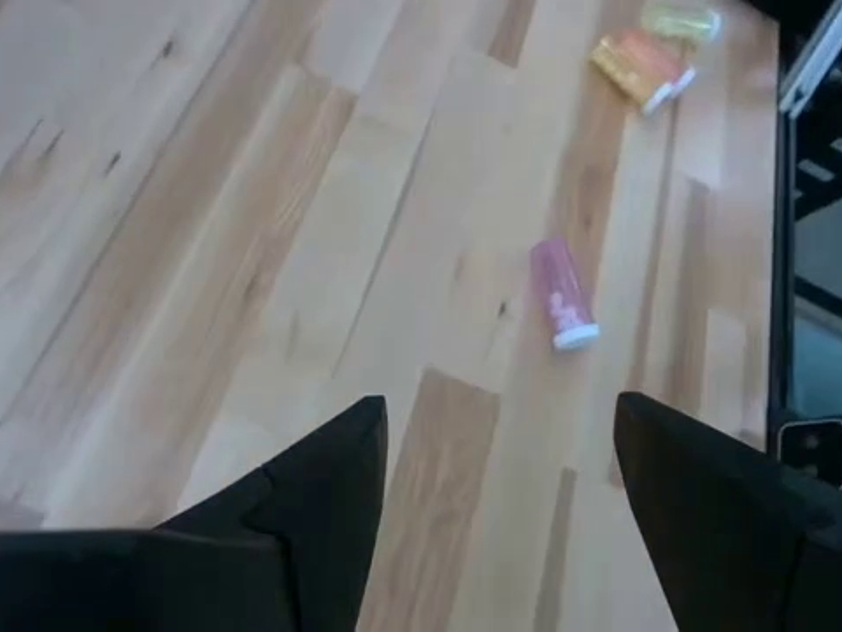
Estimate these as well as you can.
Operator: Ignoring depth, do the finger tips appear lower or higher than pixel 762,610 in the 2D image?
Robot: In the 2D image, the finger tips appear higher than pixel 762,610.
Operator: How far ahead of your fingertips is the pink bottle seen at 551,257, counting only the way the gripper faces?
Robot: Around 9.7 in forward.
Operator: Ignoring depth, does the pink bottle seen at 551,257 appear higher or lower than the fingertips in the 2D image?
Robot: In the 2D image, the pink bottle seen at 551,257 appears higher than the fingertips.
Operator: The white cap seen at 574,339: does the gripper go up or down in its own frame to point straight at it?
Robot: In the tool frame, pointing straight at the white cap seen at 574,339 requires the gripper to move down.
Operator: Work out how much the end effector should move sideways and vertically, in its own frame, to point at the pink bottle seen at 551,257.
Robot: Move the gripper 2.0 in to the right and 1.1 in down.
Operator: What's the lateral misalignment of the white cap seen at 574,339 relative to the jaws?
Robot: From here, 2.3 in to the right.
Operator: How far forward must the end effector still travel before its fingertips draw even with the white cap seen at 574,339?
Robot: Still 7.9 in.
